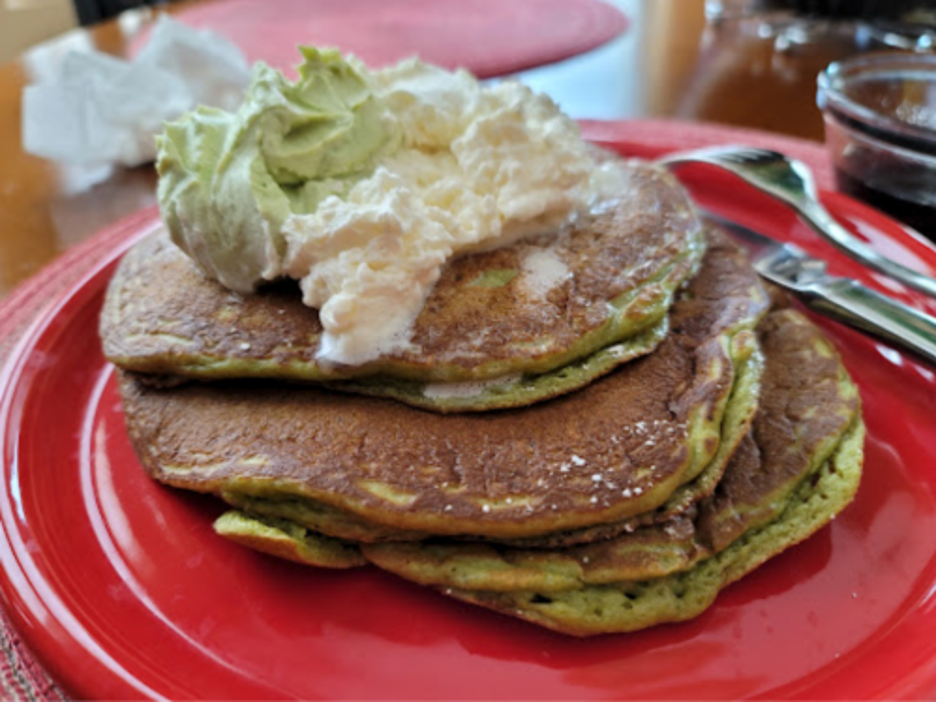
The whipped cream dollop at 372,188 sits 0.307 meters from the camera.
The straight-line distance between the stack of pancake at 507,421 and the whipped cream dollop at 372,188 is 0.070 meters.
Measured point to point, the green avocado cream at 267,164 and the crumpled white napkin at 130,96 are 0.208 meters apart.
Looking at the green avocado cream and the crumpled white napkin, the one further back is the crumpled white napkin.
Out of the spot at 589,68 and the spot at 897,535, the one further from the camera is the spot at 589,68.
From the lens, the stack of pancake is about 0.295 meters away.
